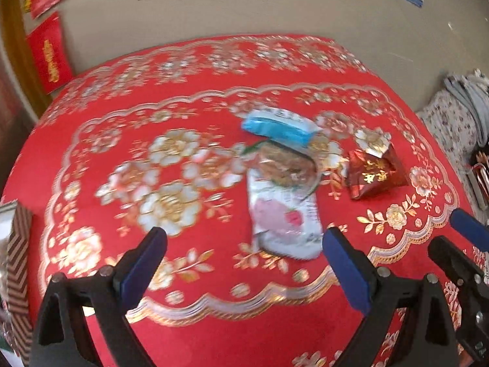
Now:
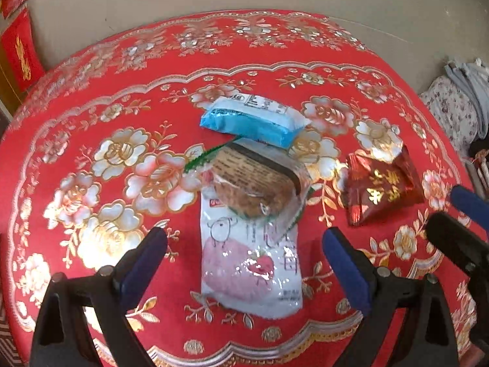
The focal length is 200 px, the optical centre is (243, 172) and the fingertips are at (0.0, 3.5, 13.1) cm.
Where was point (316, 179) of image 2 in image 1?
[326, 168]
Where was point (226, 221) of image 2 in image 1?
[269, 189]
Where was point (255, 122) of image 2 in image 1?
[283, 127]
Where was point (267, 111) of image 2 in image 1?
[291, 120]
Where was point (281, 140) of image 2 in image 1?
[301, 139]
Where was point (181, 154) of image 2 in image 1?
[228, 148]
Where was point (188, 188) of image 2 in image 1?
[237, 171]
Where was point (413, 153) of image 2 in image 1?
[401, 152]
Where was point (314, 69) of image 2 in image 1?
[323, 90]
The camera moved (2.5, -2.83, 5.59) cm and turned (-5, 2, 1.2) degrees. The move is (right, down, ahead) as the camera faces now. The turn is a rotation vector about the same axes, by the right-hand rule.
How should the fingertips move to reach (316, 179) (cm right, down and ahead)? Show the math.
Same point in image 1: (326, 168)
Lens distortion: small
Without the rotation = (326, 168) rotated by (5, -2, -1.2) degrees = (318, 149)
Disparity in y = 149 - 179 = -30 px
Pixels from centre = 149 - 172 = -23 px
Depth = (focal length × move down - pixels from centre × move ahead) / disparity = (200 × (-2.83) - (-23) × 5.59) / (-30) = (-566 - (-128.57)) / (-30) = -437.43 / (-30) = 14.6 cm
Right of the camera ≈ 5.6 cm
Down from the camera ≈ 0.6 cm
Offset = (right, down, depth) - fingertips = (5.6, 0.6, 14.6) - (0.0, 3.5, 13.1) = (5.6, -2.9, 1.5) cm
Between the fingers? no
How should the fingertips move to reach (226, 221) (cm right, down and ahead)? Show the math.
Same point in image 1: (269, 189)
Lens distortion: small
Without the rotation = (269, 189) rotated by (5, -2, -1.2) degrees = (262, 171)
Disparity in y = 171 - 221 = -50 px
Pixels from centre = 171 - 172 = -1 px
Depth = (focal length × move down - pixels from centre × move ahead) / disparity = (200 × (-2.83) - (-1) × 5.59) / (-50) = (-566 - (-5.59)) / (-50) = -560.41 / (-50) = 11.2 cm
Right of the camera = (x - centre x) × depth / focal length = (226 - 243) × 11.2 / 200 = -1.0 cm
Down from the camera = (y - centre y) × depth / focal length = (221 - 172) × 11.2 / 200 = 2.7 cm
Offset = (right, down, depth) - fingertips = (-1.0, 2.7, 11.2) - (0.0, 3.5, 13.1) = (-1.0, -0.8, -1.9) cm
Between the fingers? maybe
